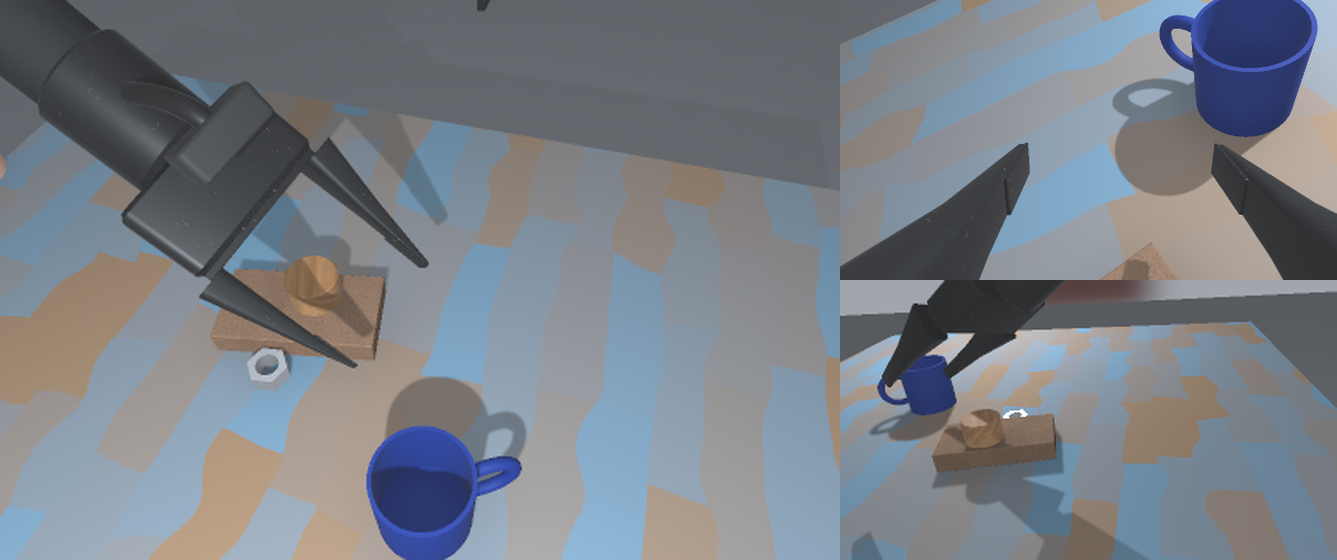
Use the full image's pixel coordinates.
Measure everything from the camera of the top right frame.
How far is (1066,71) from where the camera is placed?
0.342 meters

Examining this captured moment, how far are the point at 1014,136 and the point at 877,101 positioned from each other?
20.7cm

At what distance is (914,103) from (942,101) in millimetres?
37

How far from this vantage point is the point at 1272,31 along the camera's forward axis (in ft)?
0.774

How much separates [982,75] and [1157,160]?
226 millimetres

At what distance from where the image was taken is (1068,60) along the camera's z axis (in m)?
0.349

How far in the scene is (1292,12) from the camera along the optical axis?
210 mm

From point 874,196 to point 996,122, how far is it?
0.132 m

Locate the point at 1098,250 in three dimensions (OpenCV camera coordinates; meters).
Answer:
(0.008, 0.078, 0.242)

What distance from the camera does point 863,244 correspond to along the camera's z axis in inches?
12.22

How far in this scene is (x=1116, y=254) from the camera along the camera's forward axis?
236 millimetres

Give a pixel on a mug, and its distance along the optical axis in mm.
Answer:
(1246,43), 258 mm

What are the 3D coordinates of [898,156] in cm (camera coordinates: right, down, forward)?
(-19.1, 1.6, 35.3)

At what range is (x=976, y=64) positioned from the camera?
39.1cm

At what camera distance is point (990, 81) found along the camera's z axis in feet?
1.213
